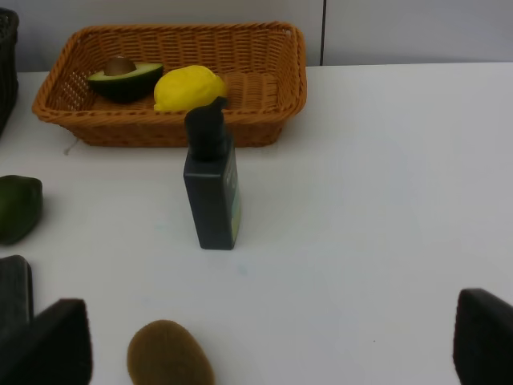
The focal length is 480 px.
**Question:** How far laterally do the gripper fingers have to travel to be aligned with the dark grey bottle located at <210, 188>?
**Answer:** 3.9 cm left

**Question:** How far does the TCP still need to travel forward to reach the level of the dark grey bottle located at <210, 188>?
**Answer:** 26.2 cm

